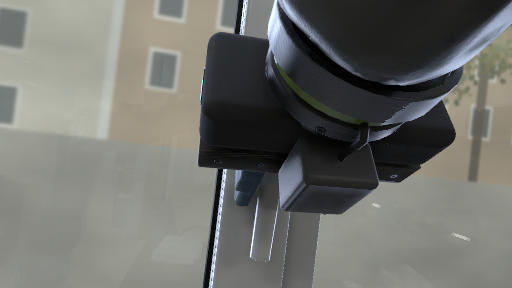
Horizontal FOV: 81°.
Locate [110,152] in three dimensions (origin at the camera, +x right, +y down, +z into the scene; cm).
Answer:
(-87.9, 5.1, 183.4)

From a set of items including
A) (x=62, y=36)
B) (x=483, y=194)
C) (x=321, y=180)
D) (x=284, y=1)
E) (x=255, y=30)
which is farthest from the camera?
(x=483, y=194)

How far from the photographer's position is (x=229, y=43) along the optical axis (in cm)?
13.0

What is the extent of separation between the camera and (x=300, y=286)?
29.3 centimetres

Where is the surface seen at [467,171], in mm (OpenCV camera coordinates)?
(1571, 204, 2255)

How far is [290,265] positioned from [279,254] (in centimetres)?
3.4

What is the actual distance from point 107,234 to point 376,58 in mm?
2068

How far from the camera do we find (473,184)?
2265mm

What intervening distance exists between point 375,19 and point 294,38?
1.03 inches

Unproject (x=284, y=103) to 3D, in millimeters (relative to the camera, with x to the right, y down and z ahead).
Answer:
(11, -15, 114)

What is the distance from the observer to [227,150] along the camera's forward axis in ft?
0.44

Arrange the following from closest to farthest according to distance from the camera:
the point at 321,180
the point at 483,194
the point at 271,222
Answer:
the point at 321,180 → the point at 271,222 → the point at 483,194

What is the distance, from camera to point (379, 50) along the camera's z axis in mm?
74

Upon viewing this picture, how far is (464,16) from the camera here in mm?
65

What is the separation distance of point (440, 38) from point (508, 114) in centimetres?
293.6

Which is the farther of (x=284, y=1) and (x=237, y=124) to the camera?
(x=237, y=124)

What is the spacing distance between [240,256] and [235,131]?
17.3 centimetres

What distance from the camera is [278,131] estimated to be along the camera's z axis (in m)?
0.12

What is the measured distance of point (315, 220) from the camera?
29.5cm

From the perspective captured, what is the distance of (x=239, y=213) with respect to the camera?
26.1 centimetres

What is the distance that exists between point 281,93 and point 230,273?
0.20 meters

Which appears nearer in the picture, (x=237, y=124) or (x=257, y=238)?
(x=237, y=124)
